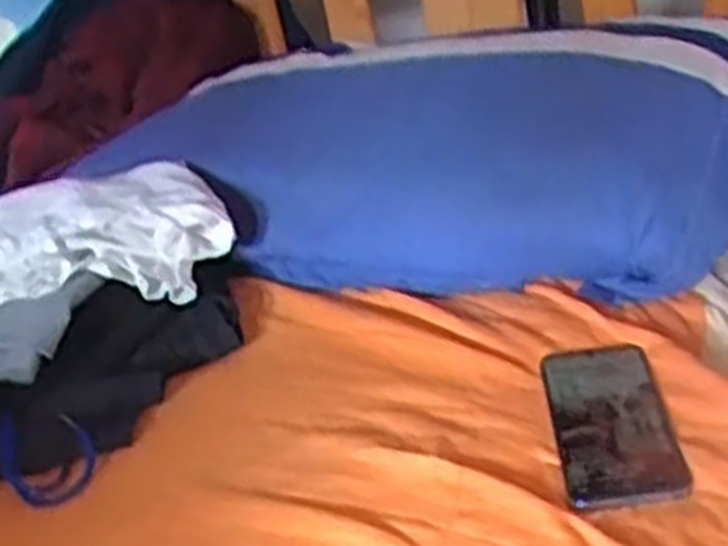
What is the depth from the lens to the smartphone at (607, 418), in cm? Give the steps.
Opposite edges: (600, 347), (633, 506)
Real span parallel to the image plane ≈ 10.8 cm
Span in pixels = √((633 - 600)² + (506 - 347)²) = 162 px
Focal length ≈ 1070 px
Distance = focal length × real span / span in pixels = 1070 × 10.8 / 162 = 71.3 cm
